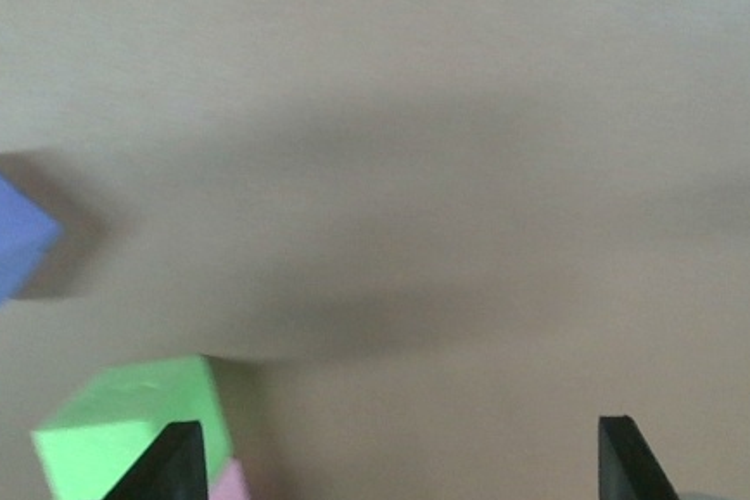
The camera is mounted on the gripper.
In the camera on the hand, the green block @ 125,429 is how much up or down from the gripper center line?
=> Down: 62 mm.
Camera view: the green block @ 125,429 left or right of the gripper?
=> Left.
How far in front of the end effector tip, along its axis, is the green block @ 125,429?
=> About 120 mm.
